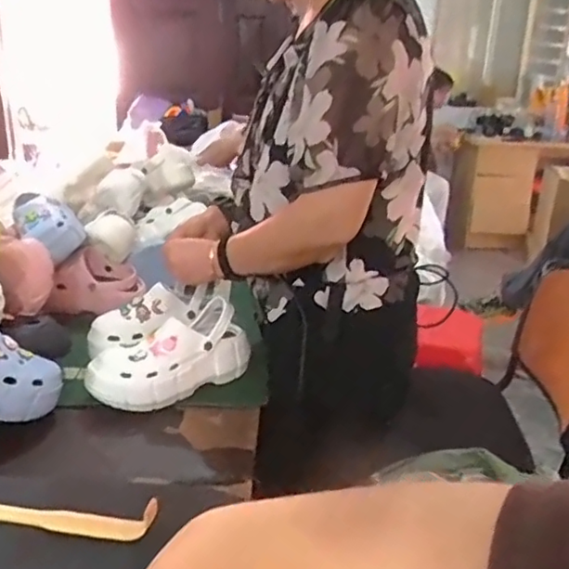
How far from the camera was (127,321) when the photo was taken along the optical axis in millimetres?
1067

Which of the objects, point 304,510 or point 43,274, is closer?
point 304,510

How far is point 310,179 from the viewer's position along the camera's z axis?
2.619 ft

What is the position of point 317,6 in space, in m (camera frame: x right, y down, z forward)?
(0.051, -0.425, 0.935)

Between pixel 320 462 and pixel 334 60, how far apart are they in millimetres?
671

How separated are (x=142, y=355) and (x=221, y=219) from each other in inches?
11.70

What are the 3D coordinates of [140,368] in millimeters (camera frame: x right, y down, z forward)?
(-220, 129, 938)

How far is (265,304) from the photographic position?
1.01 m

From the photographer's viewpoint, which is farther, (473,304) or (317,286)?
(473,304)

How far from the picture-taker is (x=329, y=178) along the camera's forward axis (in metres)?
0.78

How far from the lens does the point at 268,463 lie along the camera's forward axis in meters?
1.11

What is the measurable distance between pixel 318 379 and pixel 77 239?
56.0cm

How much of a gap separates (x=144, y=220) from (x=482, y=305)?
1.54 m

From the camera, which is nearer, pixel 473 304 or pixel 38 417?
pixel 38 417

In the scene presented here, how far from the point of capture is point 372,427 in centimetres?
100.9

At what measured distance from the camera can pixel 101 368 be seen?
924 mm

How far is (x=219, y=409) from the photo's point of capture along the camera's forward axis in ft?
3.19

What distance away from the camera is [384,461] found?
1051 millimetres

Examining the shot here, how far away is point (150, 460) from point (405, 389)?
15.79 inches

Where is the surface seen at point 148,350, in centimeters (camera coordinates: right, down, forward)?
(-21.2, 10.2, 95.4)

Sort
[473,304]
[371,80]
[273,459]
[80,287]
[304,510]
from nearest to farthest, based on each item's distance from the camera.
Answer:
[304,510] < [371,80] < [273,459] < [80,287] < [473,304]

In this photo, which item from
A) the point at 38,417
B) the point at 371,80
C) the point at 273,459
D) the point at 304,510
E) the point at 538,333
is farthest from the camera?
the point at 538,333

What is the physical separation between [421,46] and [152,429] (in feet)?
2.19
